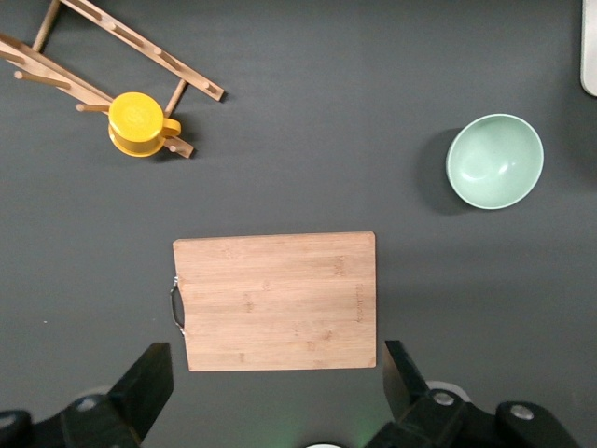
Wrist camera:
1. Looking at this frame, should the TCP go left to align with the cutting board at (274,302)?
yep
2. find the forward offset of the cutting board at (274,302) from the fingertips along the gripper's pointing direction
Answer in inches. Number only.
17.2
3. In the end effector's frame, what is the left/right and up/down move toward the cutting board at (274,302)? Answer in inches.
1.4 left, then 4.0 down
